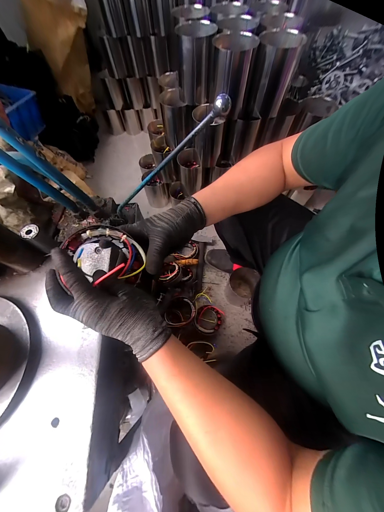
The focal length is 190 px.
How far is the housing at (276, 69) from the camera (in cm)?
57.8
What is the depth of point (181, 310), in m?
0.730
